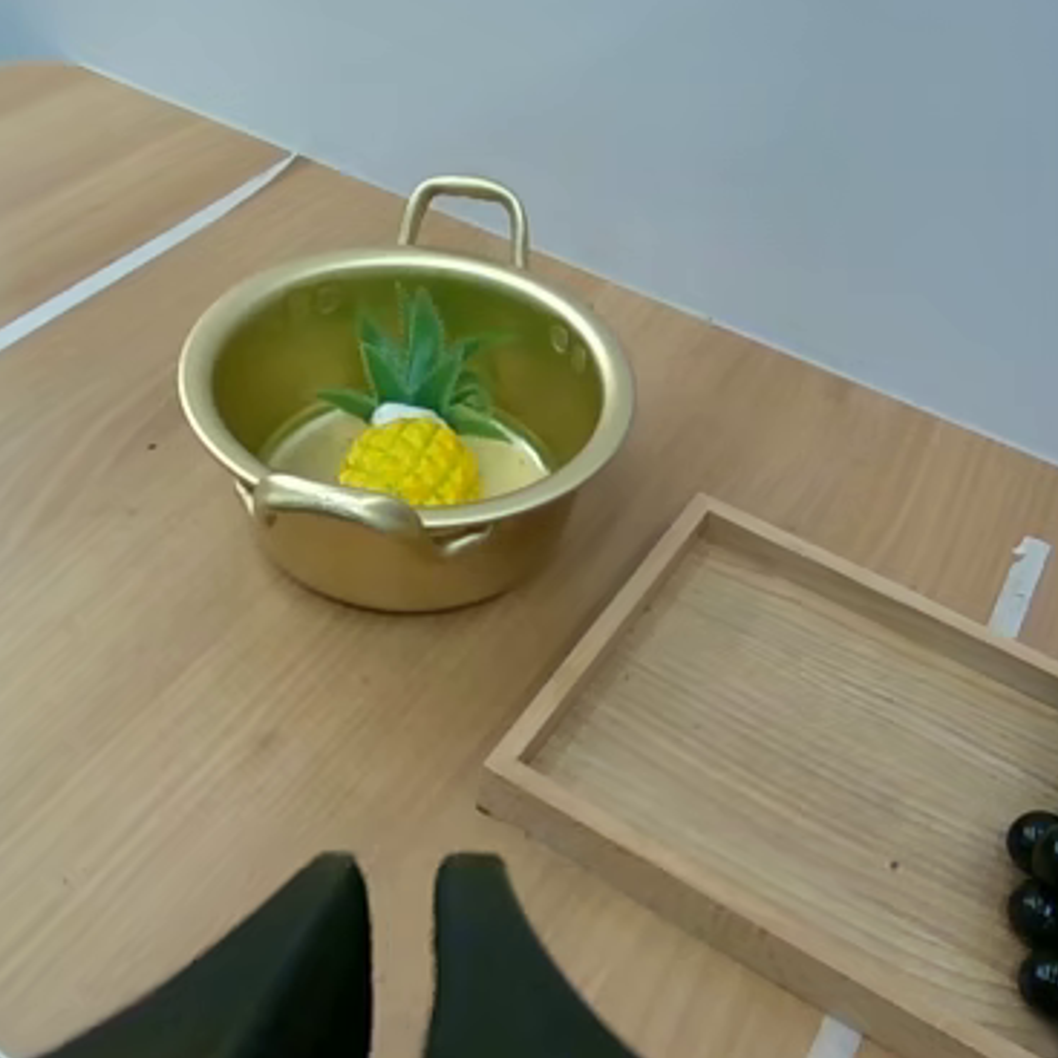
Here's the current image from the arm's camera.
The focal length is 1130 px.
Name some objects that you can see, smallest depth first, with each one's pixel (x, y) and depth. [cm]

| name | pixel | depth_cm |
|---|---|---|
| gold metal pot | [255, 361] | 44.3 |
| yellow toy pineapple | [419, 405] | 44.4 |

